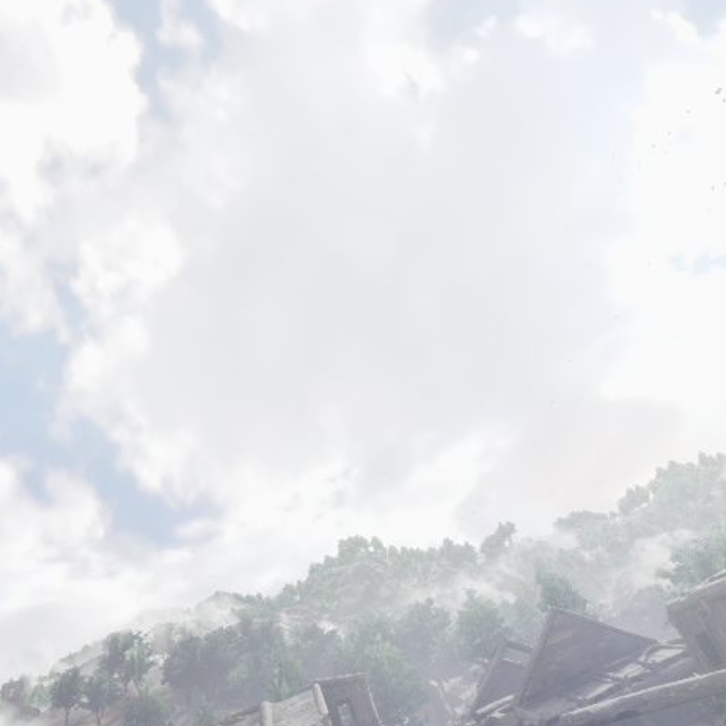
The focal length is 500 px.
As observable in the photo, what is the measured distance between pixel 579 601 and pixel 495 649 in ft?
39.0

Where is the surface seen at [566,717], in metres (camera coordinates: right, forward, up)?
(5.22, 14.11, -8.94)

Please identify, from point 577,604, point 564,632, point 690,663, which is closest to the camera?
point 690,663

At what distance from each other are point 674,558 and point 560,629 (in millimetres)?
7973

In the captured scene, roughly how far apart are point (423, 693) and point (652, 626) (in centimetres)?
3951

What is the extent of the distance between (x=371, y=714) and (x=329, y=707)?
202 centimetres

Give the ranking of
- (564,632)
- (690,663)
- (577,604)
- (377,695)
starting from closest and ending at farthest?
1. (690,663)
2. (564,632)
3. (377,695)
4. (577,604)

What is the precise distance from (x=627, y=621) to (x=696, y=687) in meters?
60.6

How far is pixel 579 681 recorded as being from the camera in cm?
2649

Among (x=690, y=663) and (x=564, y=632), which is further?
(x=564, y=632)

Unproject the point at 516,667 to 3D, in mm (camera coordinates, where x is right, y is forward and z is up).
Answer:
(11115, 39503, -21678)

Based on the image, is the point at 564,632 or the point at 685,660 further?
the point at 564,632

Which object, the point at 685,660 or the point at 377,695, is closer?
the point at 685,660

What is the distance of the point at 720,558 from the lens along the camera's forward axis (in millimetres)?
30197

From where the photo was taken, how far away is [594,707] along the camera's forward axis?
46.5 feet

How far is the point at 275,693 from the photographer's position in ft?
108

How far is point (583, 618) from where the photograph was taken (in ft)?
93.0

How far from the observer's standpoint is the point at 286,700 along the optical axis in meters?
25.7

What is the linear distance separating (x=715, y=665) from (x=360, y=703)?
50.5 ft

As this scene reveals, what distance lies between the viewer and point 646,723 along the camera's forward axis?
78.0 ft

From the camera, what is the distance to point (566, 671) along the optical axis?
27023mm

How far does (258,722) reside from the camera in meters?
24.6

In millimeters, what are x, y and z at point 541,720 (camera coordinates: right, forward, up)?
(7642, 23606, -15081)
